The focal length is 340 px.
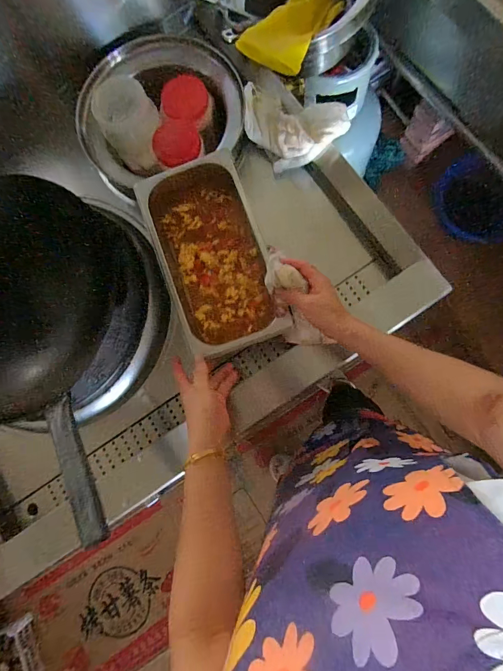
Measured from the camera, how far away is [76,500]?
43.4cm

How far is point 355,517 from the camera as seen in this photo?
0.27 metres

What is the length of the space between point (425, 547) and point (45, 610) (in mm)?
1737

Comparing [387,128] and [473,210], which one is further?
[387,128]

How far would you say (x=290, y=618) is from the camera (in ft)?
0.79

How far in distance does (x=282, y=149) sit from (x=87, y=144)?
1.237 ft

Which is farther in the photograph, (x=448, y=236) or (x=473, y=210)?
(x=448, y=236)

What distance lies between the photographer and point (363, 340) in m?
0.48

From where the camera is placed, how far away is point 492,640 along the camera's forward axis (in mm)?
156

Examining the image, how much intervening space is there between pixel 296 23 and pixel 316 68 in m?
0.18

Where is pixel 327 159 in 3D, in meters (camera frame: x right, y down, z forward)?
(0.143, -0.331, 0.650)

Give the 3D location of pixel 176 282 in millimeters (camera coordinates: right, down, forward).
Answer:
(-133, -94, 615)

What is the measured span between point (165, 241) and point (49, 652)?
164.9 centimetres

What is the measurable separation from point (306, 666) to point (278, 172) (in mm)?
731

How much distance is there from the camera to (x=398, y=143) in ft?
4.77

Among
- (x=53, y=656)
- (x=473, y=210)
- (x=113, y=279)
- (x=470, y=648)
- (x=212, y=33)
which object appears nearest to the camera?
(x=470, y=648)

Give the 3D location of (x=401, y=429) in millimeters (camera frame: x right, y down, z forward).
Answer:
(255, 159, 584)

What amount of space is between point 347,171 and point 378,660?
2.179 ft

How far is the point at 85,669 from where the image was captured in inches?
52.09

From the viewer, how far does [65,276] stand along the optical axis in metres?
0.61

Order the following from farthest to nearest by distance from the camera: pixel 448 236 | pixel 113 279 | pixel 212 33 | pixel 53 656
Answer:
pixel 53 656 → pixel 448 236 → pixel 212 33 → pixel 113 279

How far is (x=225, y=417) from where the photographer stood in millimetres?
525

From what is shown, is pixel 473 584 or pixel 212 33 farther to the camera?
pixel 212 33
